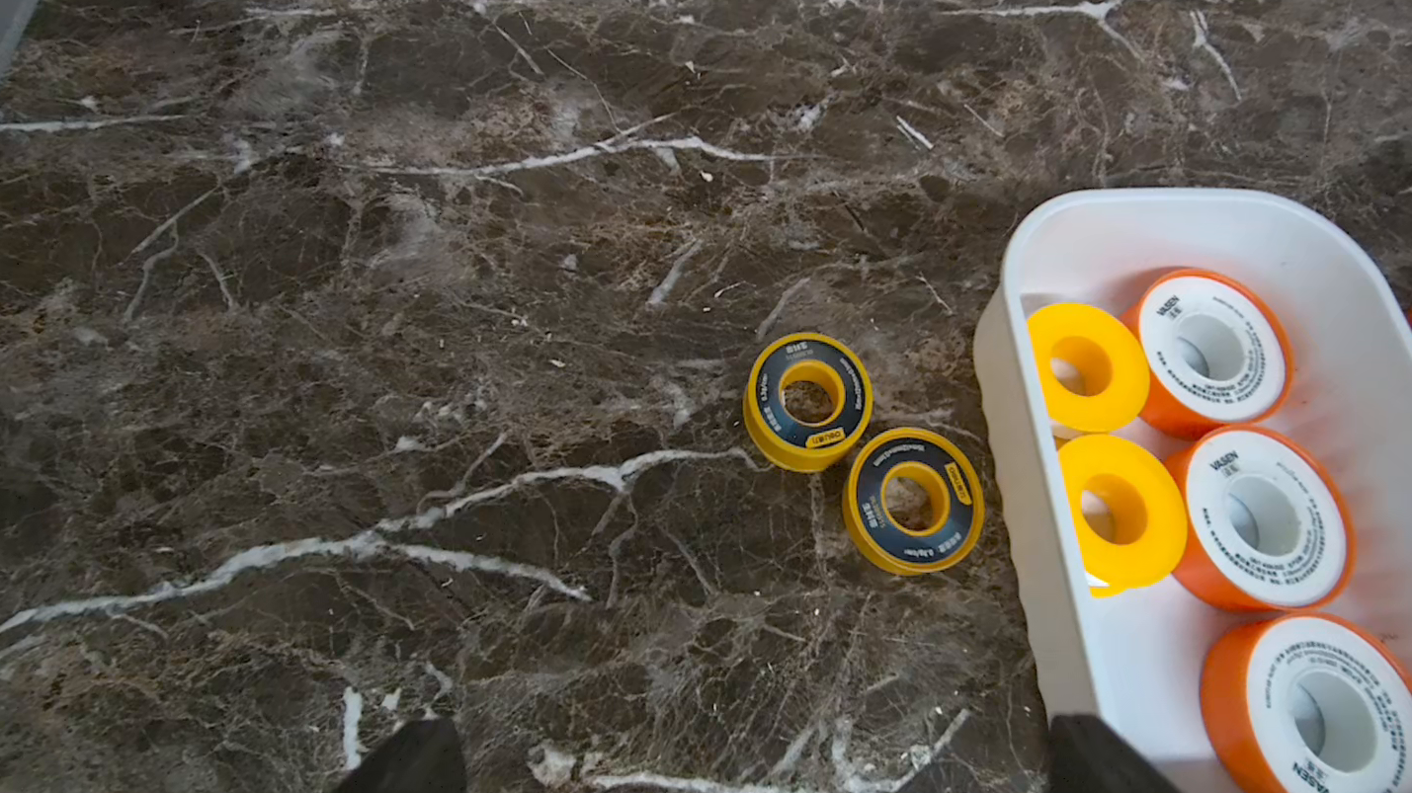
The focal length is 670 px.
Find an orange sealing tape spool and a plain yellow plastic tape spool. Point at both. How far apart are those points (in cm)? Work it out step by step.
Orange sealing tape spool: at (1319, 725), depth: about 26.1 cm
Plain yellow plastic tape spool: at (1075, 334), depth: about 29.6 cm
Difference across the image: about 16.6 cm
Depth difference = 29.6 - 26.1 = 3.5 cm
Straight-line distance = sqrt(difference across the image^2 + depth difference^2) = sqrt(16.6^2 + 3.5^2) = 17.0 cm
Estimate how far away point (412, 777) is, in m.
0.083
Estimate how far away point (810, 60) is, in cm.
38.3
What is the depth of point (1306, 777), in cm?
23.6
